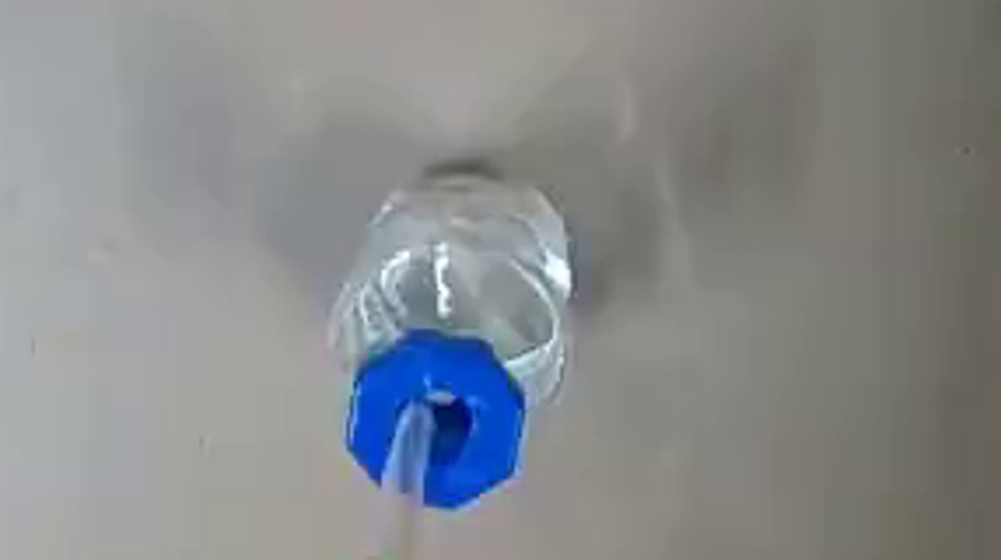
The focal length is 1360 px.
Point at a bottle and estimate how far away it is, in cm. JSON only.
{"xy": [449, 320], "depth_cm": 28.1}
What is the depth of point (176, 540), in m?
0.40
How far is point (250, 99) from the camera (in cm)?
35.8
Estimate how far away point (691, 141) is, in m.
0.35
